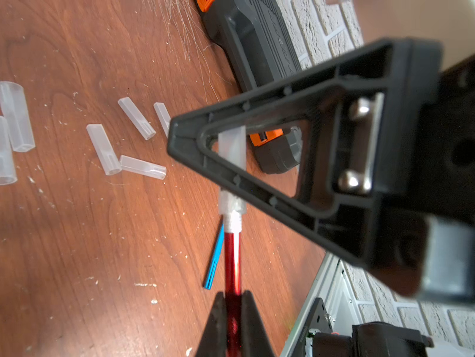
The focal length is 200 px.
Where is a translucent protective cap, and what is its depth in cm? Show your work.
Position in the image: (9, 91)
Edge pixels: (7, 81), (26, 151)
Apparent size = √((26 - 7)² + (151 - 81)²) = 73 px
Actual size ≈ 4.7 cm
Depth = focal length · actual size / apparent size = 200 · 4.7 / 73 = 12.9 cm
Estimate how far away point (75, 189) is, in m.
0.15
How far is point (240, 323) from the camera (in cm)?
7.3
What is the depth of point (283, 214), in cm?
7.5
